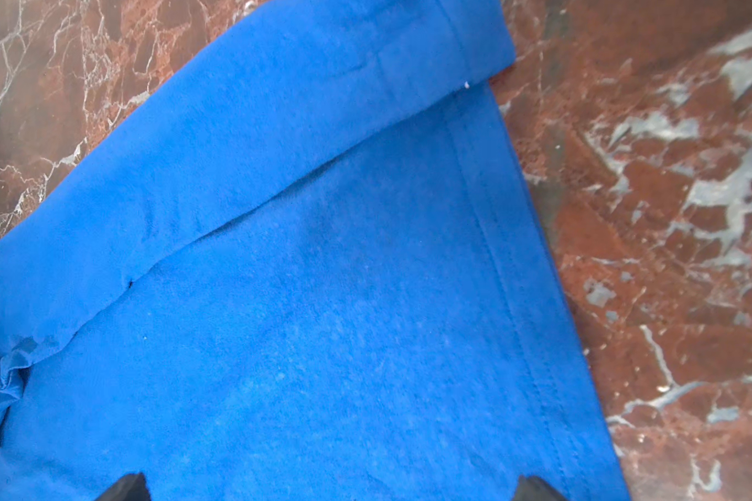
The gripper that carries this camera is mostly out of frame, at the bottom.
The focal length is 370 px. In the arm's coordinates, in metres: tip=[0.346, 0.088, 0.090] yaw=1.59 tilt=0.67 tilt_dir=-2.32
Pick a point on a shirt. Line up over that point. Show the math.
Shirt: at (296, 318)
Spot straight below the gripper: (411, 398)
Error right in the picture ≈ -0.058 m
Error up in the picture ≈ 0.030 m
Picture right, in the arm's axes = (cos(yaw), sin(yaw)) = (cos(1.59), sin(1.59)) = (-0.019, 1.000)
Picture up, in the arm's axes = (-sin(yaw), cos(yaw)) = (-1.000, -0.019)
Move = error right × picture right + error up × picture up = -0.058 × (-0.019, 1.000) + 0.030 × (-1.000, -0.019) = (-0.029, -0.059) m
New position = tip + move = (0.346, 0.088) + (-0.029, -0.059) = (0.317, 0.029) m
Length of the move = √((-0.029)² + (-0.059)²) = 0.066 m
Lined up before moving (within 0.02 m)? 0.066 ≥ 0.02, so no
